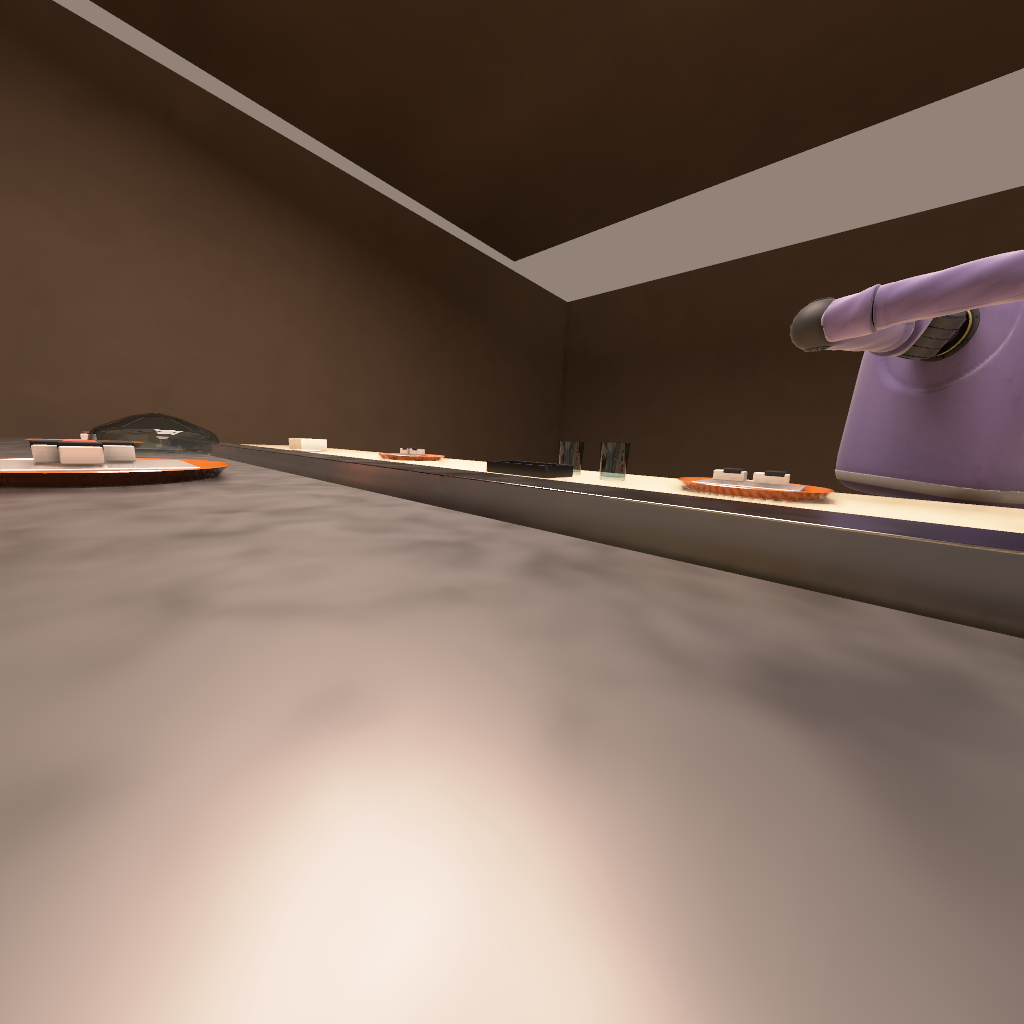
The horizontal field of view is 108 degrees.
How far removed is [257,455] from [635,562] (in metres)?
0.86

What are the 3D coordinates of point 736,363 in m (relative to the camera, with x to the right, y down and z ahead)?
(3.364, -2.225, 5.518)

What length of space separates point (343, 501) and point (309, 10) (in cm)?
399.6

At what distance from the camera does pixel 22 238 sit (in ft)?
8.34

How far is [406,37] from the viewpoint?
253.2 cm

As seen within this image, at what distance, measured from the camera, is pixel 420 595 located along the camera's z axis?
15.7 centimetres

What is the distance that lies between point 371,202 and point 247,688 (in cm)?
568.9

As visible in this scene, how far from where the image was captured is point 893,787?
0.07m

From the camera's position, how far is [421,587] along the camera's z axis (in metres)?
0.17

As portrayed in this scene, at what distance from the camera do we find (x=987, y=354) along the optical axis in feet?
2.45

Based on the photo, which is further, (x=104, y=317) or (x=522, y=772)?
(x=104, y=317)

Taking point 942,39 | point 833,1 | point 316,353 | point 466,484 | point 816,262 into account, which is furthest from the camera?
point 816,262

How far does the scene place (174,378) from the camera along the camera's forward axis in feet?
10.55

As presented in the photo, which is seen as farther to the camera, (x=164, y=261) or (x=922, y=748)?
(x=164, y=261)

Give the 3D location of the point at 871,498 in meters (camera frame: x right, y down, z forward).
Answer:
(0.719, -0.027, 0.737)

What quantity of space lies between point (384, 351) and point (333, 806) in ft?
17.14

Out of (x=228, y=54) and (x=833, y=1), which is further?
(x=228, y=54)

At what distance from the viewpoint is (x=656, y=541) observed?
244 mm

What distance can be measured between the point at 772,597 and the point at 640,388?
23.077 ft

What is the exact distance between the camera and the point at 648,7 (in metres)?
2.30

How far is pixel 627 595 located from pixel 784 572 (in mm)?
101

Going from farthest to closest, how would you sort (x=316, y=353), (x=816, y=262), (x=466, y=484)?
(x=816, y=262) → (x=316, y=353) → (x=466, y=484)

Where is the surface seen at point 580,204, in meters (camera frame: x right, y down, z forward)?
(0.778, -3.494, 4.184)
